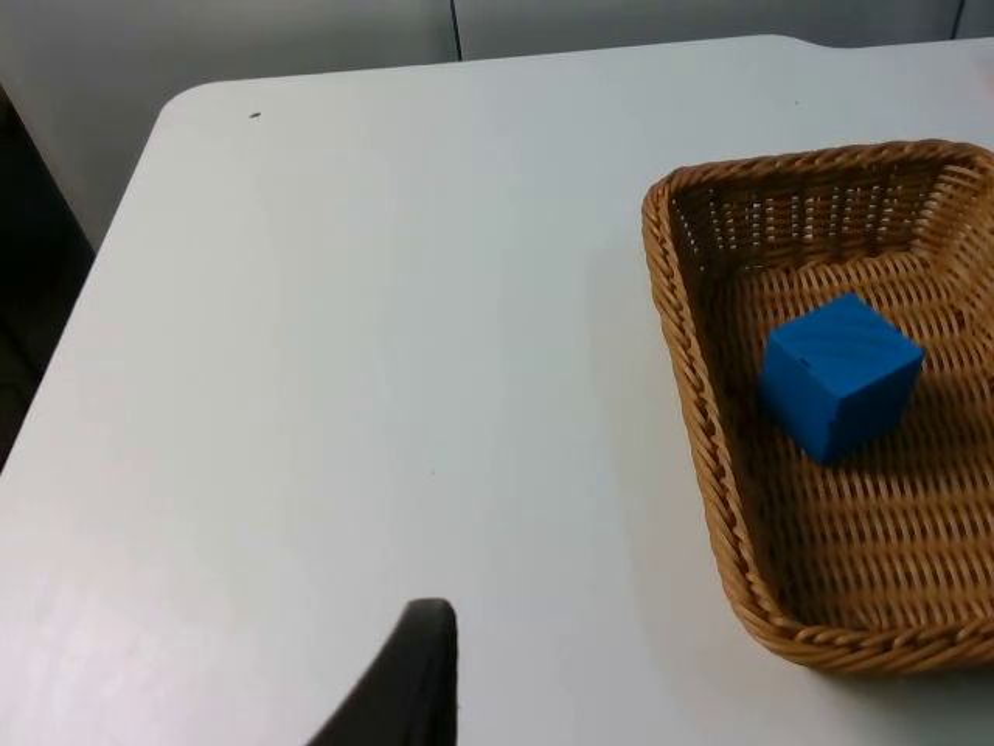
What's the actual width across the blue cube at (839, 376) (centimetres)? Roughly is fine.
7 cm
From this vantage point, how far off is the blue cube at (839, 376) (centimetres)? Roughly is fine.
43 cm
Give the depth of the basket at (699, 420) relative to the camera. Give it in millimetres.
424 mm
